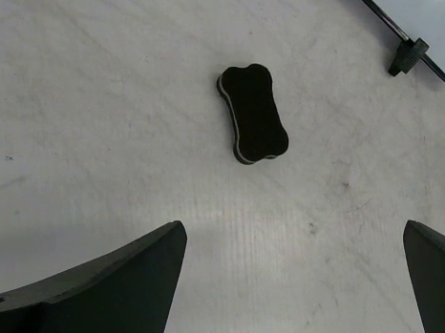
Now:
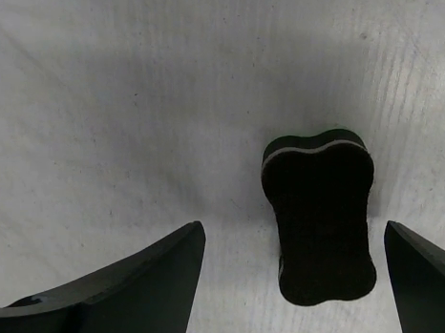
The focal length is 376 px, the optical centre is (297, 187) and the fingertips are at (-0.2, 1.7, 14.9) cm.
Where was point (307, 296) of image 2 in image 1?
[254, 152]
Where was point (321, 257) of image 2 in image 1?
[257, 126]
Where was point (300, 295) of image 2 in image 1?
[250, 151]
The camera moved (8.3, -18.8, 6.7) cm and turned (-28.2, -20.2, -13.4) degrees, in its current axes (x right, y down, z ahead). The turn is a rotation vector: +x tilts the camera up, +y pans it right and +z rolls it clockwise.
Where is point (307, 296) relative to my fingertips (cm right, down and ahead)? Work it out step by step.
In image 1: (254, 152)
Lens distortion: small
With the camera's turn undone = (254, 152) rotated by (28.2, 20.2, 13.4) degrees = (433, -61)
Disparity in y = -61 - 296 = -357 px
Pixels from centre = -61 - 187 = -248 px
Depth = (focal length × move down - pixels from centre × move ahead) / disparity = (376 × (-18.8) - (-248) × 6.7) / (-357) = (-7068.8 - (-1661.6)) / (-357) = -5407.2 / (-357) = 15.1 cm
Right of the camera = (x - centre x) × depth / focal length = (307 - 297) × 15.1 / 376 = 0.4 cm
Down from the camera = (y - centre y) × depth / focal length = (296 - 187) × 15.1 / 376 = 4.4 cm
Offset = (right, down, depth) - fingertips = (0.4, 4.4, 15.1) - (-0.2, 1.7, 14.9) = (0.6, 2.7, 0.2) cm
Is that point where the fingertips would close? no
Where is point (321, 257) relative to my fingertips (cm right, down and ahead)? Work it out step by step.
In image 1: (257, 126)
Lens distortion: small
With the camera's turn undone = (257, 126) rotated by (28.2, 20.2, 13.4) degrees = (447, -100)
Disparity in y = -100 - 257 = -357 px
Pixels from centre = -100 - 187 = -287 px
Depth = (focal length × move down - pixels from centre × move ahead) / disparity = (376 × (-18.8) - (-287) × 6.7) / (-357) = (-7068.8 - (-1922.9)) / (-357) = -5145.9 / (-357) = 14.4 cm
Right of the camera = (x - centre x) × depth / focal length = (321 - 297) × 14.4 / 376 = 0.9 cm
Down from the camera = (y - centre y) × depth / focal length = (257 - 187) × 14.4 / 376 = 2.7 cm
Offset = (right, down, depth) - fingertips = (0.9, 2.7, 14.4) - (-0.2, 1.7, 14.9) = (1.1, 1.0, -0.5) cm
Is that point where the fingertips would close? yes
